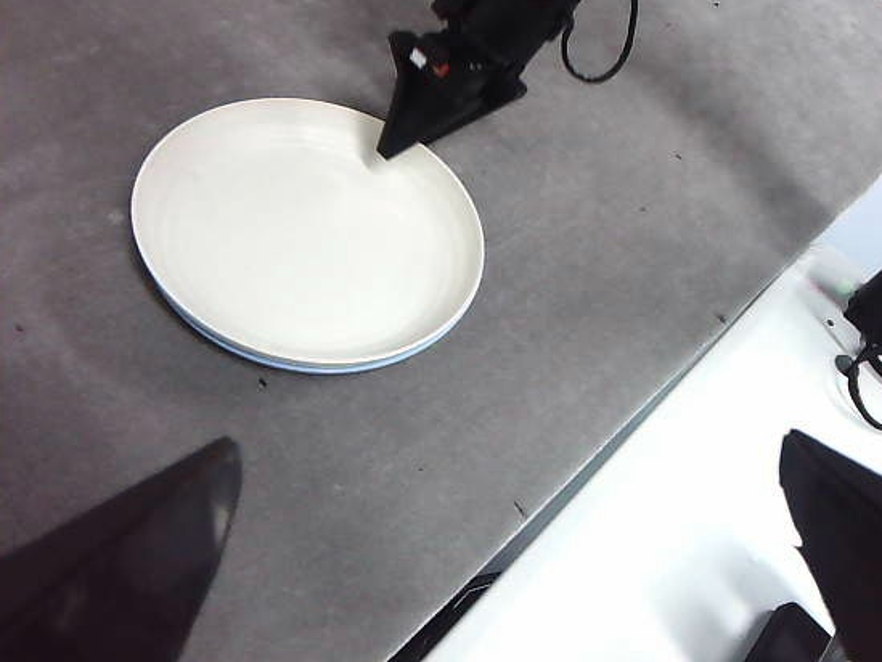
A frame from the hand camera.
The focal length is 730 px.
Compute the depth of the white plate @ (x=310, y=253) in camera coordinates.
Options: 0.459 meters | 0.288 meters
0.459 meters

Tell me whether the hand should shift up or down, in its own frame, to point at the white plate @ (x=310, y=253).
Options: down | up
down

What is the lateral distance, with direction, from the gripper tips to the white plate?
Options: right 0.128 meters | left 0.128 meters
left 0.128 meters

